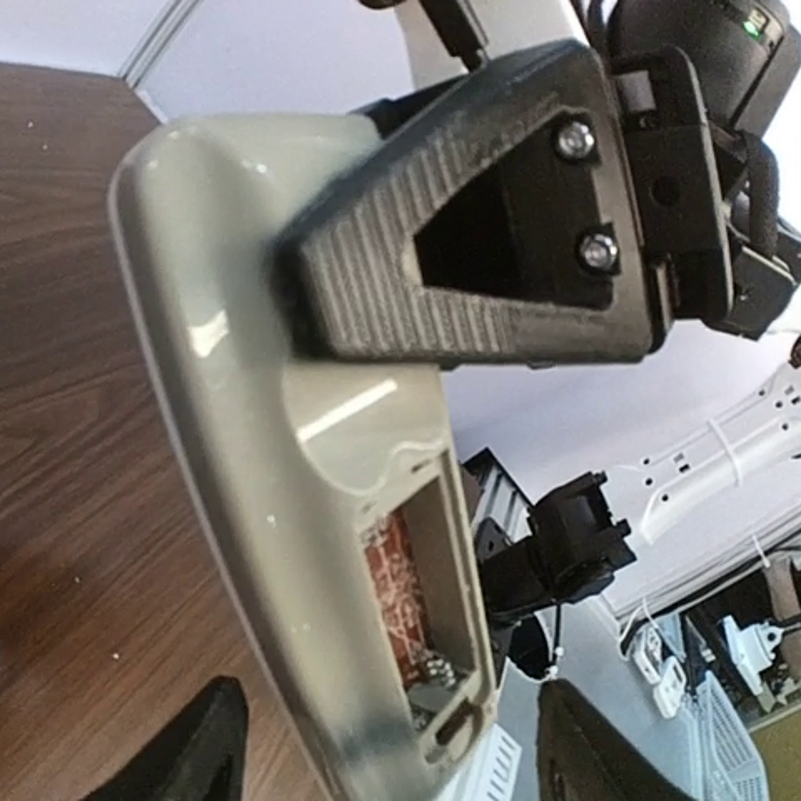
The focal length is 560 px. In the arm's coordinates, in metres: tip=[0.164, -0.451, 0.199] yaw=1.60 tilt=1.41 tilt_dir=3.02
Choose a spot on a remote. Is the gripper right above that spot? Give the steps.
Remote: at (254, 501)
Going straight down, the gripper lands at: (391, 708)
Gap right in the picture ≈ -0.046 m
Gap up in the picture ≈ 0.005 m
Picture right, in the arm's axes = (cos(yaw), sin(yaw)) = (cos(1.60), sin(1.60)) = (-0.029, 1.000)
Picture up, in the arm's axes = (-sin(yaw), cos(yaw)) = (-1.000, -0.029)
Move = gap right × picture right + gap up × picture up = -0.046 × (-0.029, 1.000) + 0.005 × (-1.000, -0.029) = (-0.004, -0.046) m
Target = tip + move = (0.164, -0.451) + (-0.004, -0.046) = (0.160, -0.497) m
Distance to move = √((-0.004)² + (-0.046)²) = 0.046 m
Lined up (within 0.02 m)? 0.046 ≥ 0.02, so no
